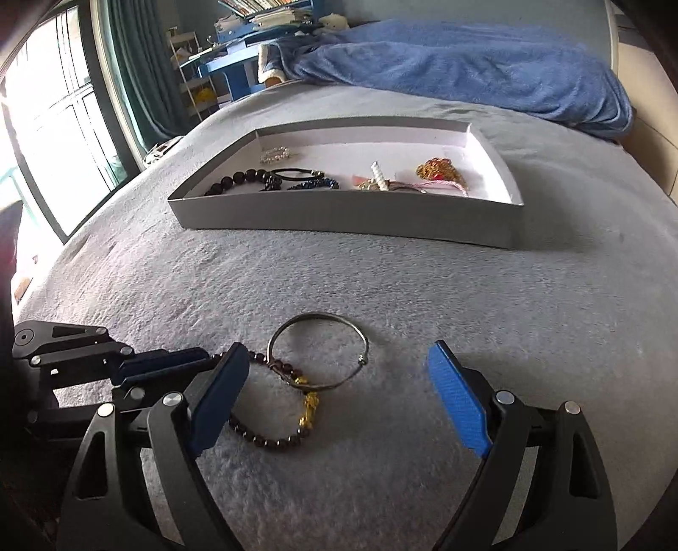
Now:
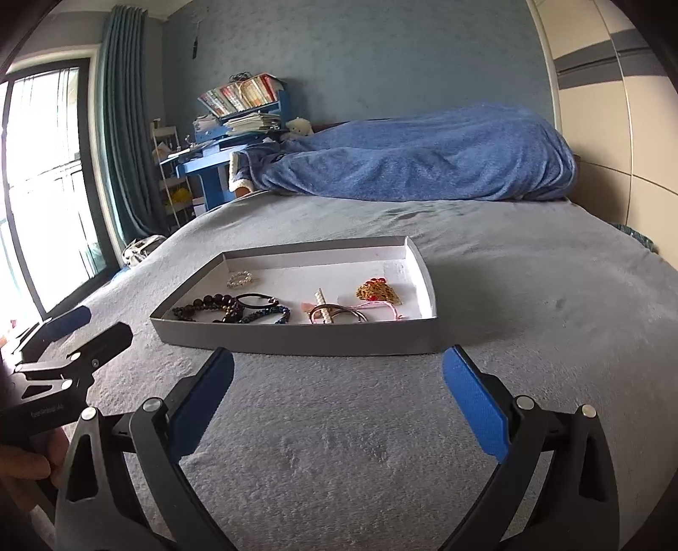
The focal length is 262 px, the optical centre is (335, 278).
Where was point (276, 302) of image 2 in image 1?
[321, 174]
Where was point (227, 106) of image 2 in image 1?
[252, 5]
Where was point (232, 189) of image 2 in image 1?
[262, 80]
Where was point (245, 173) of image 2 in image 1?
[276, 64]
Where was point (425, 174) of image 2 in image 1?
[476, 77]
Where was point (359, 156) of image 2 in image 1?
[403, 51]
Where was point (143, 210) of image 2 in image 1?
[164, 115]
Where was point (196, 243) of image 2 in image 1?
[223, 130]
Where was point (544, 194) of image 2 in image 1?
[598, 130]
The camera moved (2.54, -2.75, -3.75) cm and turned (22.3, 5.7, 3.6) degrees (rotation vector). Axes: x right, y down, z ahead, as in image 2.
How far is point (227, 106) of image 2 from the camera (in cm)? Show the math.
Same point in image 1: (252, 5)
Lens distortion: too large to triangulate
Depth by eye: about 139.0 cm
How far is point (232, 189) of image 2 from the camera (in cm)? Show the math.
Same point in image 1: (262, 80)
Lens distortion: too large to triangulate
Depth by eye: about 98.0 cm
